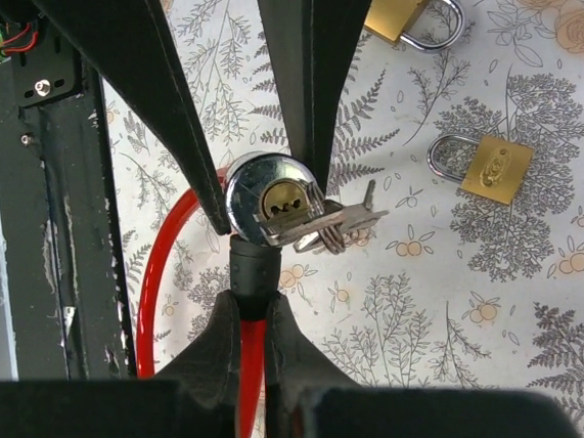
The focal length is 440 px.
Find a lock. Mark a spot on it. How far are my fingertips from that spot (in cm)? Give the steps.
Where the fingertips would meet: pixel (256, 304), depth ≈ 14.9 cm
Lock: pixel (491, 180), depth ≈ 27.3 cm
Forward = object depth - fingertip depth = 27.3 - 14.9 = 12.4 cm
Right of the fingertips ≈ 14.5 cm
Down from the fingertips ≈ -6.1 cm
Straight-line distance = sqrt(forward^2 + right^2 + down^2) = sqrt(12.4^2 + 14.5^2 + (-6.1)^2) = 20.0 cm
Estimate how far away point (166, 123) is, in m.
0.100
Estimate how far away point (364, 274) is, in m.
0.309
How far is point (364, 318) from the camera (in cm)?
30.9
